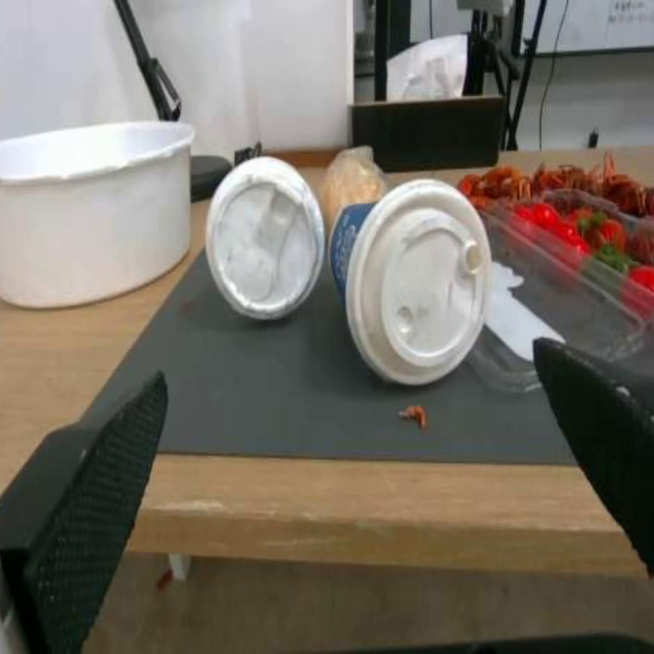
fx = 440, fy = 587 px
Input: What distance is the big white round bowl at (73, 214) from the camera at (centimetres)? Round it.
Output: 35cm.
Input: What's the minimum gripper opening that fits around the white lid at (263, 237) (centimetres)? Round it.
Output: 8cm.
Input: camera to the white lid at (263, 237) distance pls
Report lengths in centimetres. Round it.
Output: 31cm.
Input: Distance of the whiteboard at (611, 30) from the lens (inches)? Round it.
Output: 86in.
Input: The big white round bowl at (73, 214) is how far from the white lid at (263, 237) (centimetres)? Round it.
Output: 16cm.
